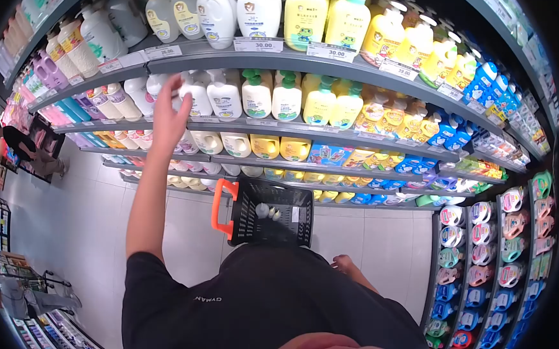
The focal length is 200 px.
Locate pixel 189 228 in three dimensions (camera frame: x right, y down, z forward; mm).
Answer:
(-768, 471, 1537)

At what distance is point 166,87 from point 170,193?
1582 mm

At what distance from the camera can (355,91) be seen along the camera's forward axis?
18.92 inches

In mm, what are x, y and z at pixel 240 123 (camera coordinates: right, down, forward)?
(-130, -172, 636)

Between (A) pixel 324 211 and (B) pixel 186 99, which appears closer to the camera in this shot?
(B) pixel 186 99

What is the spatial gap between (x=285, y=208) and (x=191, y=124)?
1.12m

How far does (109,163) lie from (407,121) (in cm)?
209.6

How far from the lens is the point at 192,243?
1.42 metres

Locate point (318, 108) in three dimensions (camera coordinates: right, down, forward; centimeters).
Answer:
(11.3, -18.9, 53.8)

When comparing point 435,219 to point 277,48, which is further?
point 435,219

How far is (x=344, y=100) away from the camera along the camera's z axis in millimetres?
520

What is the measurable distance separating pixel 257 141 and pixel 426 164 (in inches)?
35.67

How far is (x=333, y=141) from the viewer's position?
73.3 cm

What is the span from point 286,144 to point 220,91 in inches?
15.33

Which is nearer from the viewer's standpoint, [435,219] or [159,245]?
[159,245]

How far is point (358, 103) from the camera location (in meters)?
0.52

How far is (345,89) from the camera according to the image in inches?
21.43

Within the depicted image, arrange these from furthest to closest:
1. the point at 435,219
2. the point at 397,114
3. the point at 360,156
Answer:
the point at 435,219 → the point at 360,156 → the point at 397,114

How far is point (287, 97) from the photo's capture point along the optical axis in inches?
20.64

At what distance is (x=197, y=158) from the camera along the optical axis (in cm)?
95.8

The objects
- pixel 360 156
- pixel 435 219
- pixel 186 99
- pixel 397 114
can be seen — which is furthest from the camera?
pixel 435 219

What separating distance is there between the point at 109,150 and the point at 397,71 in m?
1.54

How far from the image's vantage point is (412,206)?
1.68 meters
